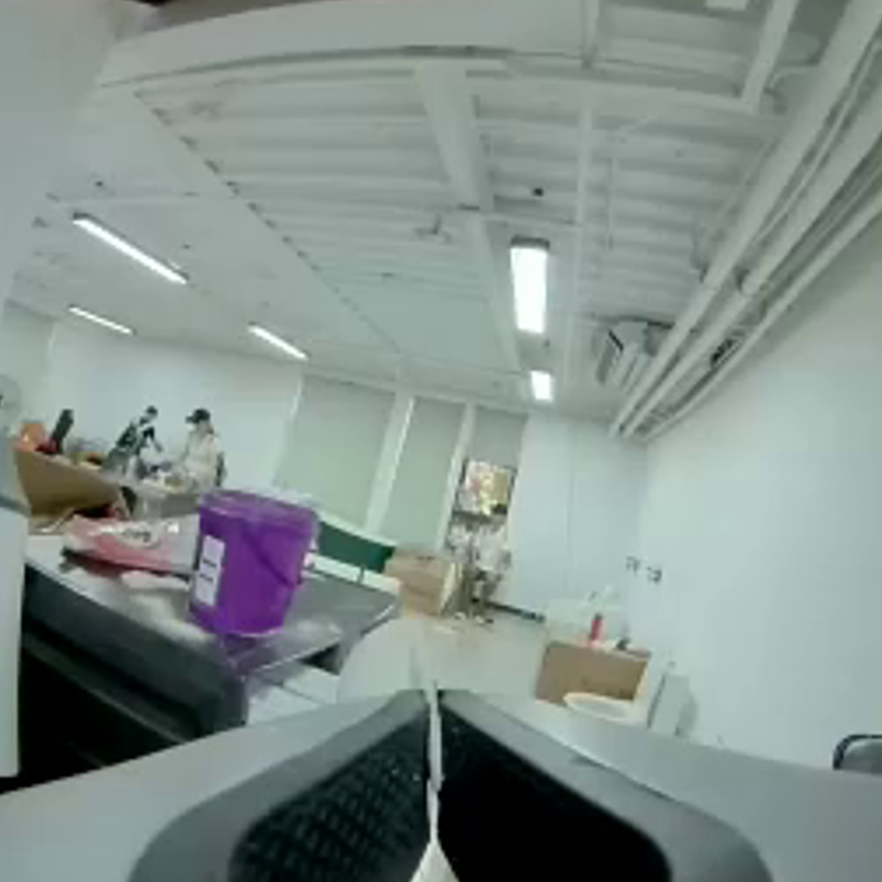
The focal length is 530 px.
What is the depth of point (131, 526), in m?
0.817
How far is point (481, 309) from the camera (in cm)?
420.0
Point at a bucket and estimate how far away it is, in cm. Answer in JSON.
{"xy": [257, 537], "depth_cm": 62.5}
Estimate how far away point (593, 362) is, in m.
4.550
